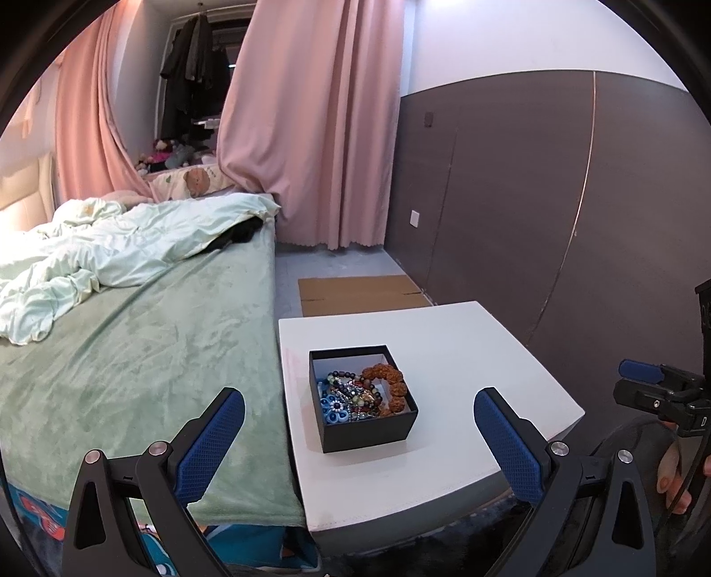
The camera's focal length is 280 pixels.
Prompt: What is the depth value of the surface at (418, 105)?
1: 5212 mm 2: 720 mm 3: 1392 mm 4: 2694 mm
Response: 3: 1392 mm

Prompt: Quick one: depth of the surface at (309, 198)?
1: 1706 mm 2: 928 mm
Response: 1: 1706 mm

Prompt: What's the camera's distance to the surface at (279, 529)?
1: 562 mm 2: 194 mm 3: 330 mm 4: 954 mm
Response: 2: 194 mm

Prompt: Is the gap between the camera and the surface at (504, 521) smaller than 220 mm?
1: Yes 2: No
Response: 2: No

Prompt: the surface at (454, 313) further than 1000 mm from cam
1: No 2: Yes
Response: 1: No

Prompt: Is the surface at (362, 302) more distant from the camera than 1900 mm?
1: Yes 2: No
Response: 2: No

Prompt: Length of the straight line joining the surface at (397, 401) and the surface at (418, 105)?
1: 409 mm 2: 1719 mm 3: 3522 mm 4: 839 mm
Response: 2: 1719 mm

